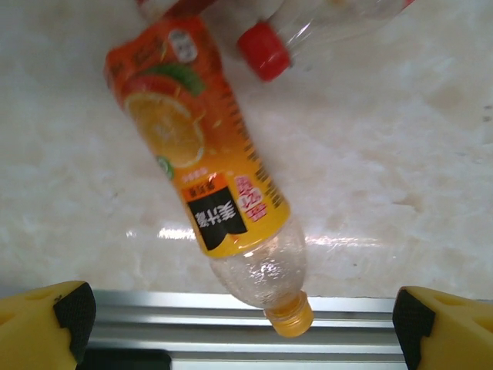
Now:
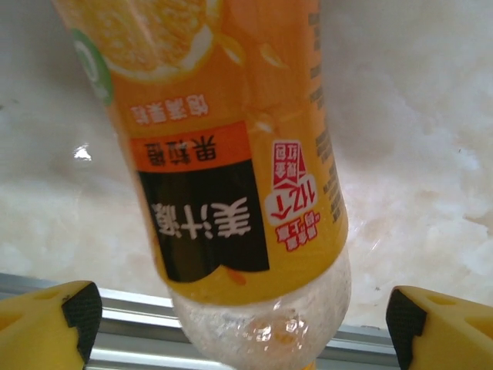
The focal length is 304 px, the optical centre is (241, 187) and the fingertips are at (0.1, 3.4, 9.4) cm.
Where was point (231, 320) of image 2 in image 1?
[239, 262]
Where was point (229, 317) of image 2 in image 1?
[237, 261]
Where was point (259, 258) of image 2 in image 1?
[241, 226]
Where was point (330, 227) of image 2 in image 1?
[273, 210]
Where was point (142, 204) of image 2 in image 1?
[191, 217]
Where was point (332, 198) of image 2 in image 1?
[272, 197]
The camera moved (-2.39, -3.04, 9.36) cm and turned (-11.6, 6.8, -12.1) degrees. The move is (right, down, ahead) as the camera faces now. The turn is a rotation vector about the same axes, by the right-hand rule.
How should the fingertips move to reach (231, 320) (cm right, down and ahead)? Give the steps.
In image 1: (239, 262)
Lens distortion: small
With the camera's turn undone = (239, 262) rotated by (11.6, -6.8, 12.1) degrees = (194, 194)
Disparity in y = 194 - 320 = -126 px
Pixels from centre = 194 - 187 = 7 px
Depth = (focal length * move down - pixels from centre * move ahead) / disparity = (304 * (-3.04) - 7 * 9.36) / (-126) = (-924.16 - 65.52) / (-126) = -989.68 / (-126) = 7.9 cm
Right of the camera = (x - centre x) * depth / focal length = (231 - 241) * 7.9 / 304 = -0.3 cm
Down from the camera = (y - centre y) * depth / focal length = (320 - 187) * 7.9 / 304 = 3.5 cm
From the fingertips = (right, down, depth) - fingertips = (-0.3, 3.5, 7.9) - (0.1, 3.4, 9.4) = (-0.4, 0.1, -1.5) cm
Between the fingers? yes
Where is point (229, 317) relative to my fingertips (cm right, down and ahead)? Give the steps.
In image 1: (237, 261)
Lens distortion: small
With the camera's turn undone = (237, 261) rotated by (11.6, -6.8, 12.1) degrees = (193, 193)
Disparity in y = 193 - 317 = -124 px
Pixels from centre = 193 - 187 = 6 px
Depth = (focal length * move down - pixels from centre * move ahead) / disparity = (304 * (-3.04) - 6 * 9.36) / (-124) = (-924.16 - 56.16) / (-124) = -980.32 / (-124) = 7.9 cm
Right of the camera = (x - centre x) * depth / focal length = (229 - 241) * 7.9 / 304 = -0.3 cm
Down from the camera = (y - centre y) * depth / focal length = (317 - 187) * 7.9 / 304 = 3.4 cm
From the fingertips = (right, down, depth) - fingertips = (-0.3, 3.4, 7.9) - (0.1, 3.4, 9.4) = (-0.4, 0.0, -1.5) cm
Between the fingers? yes
